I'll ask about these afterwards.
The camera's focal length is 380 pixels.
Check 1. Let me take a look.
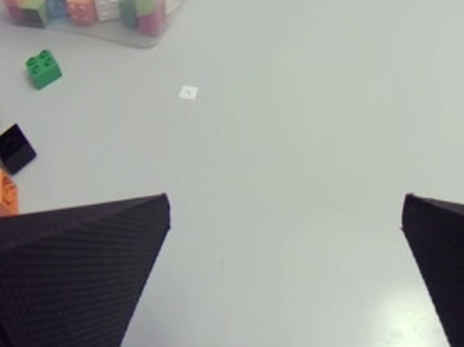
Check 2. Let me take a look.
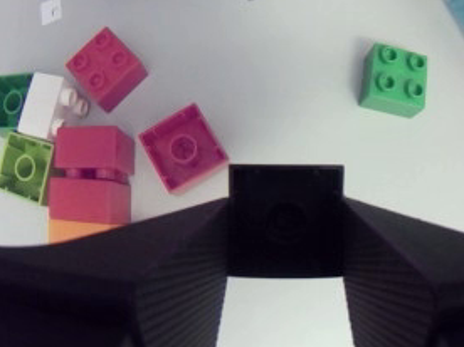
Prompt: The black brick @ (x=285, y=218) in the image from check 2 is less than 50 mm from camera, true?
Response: No.

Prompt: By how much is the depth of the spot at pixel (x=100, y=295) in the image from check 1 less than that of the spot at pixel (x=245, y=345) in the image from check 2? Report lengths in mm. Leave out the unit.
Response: 101

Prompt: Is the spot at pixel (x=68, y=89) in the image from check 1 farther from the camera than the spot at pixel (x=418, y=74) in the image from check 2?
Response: Yes.

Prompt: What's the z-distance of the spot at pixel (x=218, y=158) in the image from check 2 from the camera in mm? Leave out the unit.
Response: 179

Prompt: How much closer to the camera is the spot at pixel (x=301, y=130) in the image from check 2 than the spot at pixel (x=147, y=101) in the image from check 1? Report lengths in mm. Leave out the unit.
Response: 164

